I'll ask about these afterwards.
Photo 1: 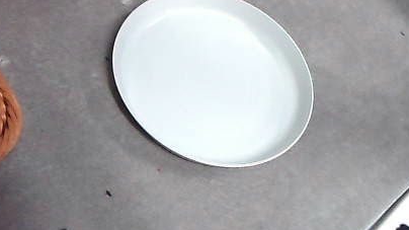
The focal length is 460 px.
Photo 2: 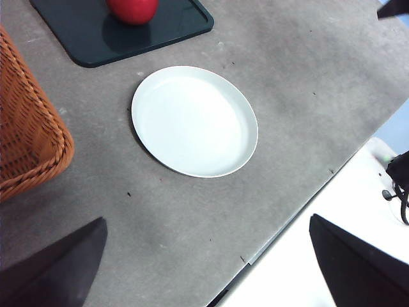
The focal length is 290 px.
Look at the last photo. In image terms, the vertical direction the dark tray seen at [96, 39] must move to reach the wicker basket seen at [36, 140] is down.
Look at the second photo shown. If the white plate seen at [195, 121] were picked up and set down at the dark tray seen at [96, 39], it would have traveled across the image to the left.
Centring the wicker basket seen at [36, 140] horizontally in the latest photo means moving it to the right.
